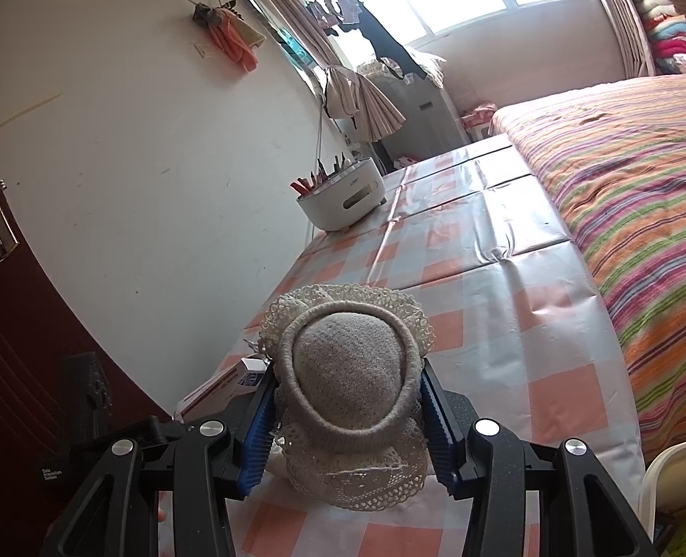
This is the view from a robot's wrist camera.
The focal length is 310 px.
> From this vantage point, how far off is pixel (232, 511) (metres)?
That's 0.227 m.
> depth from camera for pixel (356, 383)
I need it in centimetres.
8.7 cm.
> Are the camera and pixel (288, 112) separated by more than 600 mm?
yes
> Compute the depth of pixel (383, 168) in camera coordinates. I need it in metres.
1.987 m or so.
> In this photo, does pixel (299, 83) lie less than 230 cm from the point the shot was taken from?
yes
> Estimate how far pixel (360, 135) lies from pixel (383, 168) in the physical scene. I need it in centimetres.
Best guess: 34.7 cm.
